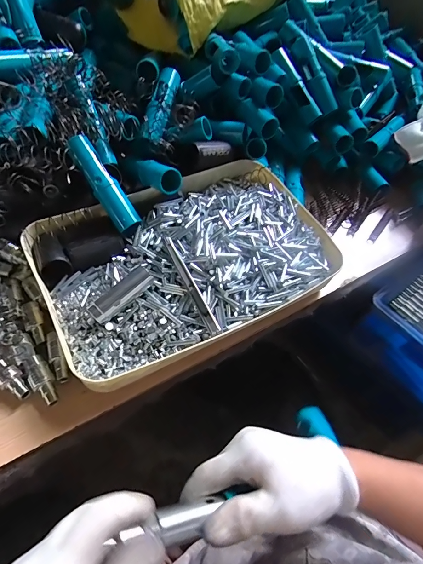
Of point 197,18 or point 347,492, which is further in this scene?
point 197,18

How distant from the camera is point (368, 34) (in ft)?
1.890

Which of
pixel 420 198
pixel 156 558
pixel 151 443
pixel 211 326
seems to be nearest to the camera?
pixel 156 558

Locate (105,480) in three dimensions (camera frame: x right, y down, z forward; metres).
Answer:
(-0.245, 0.457, 0.770)

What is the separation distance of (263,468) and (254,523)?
0.114 ft

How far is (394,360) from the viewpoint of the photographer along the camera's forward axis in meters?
0.533

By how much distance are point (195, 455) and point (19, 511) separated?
1.404ft

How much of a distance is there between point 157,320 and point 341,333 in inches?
15.34

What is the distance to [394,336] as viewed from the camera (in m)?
0.498

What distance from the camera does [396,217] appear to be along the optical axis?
0.513m

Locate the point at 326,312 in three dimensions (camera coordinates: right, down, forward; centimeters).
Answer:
(20.7, 5.5, 60.0)

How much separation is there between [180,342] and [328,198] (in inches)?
13.91

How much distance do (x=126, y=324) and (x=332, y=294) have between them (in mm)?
263

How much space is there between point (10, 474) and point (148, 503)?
154 millimetres

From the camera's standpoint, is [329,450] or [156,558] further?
[329,450]

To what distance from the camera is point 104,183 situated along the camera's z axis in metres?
0.386

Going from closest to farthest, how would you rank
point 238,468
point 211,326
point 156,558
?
1. point 156,558
2. point 238,468
3. point 211,326

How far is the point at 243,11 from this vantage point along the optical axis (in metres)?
0.516

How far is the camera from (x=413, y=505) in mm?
265

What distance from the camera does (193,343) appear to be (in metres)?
0.325

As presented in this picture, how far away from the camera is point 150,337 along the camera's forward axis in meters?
0.326

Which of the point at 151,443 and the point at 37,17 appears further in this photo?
the point at 151,443

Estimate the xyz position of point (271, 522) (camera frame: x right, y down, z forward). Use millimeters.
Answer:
(42, 166, 231)
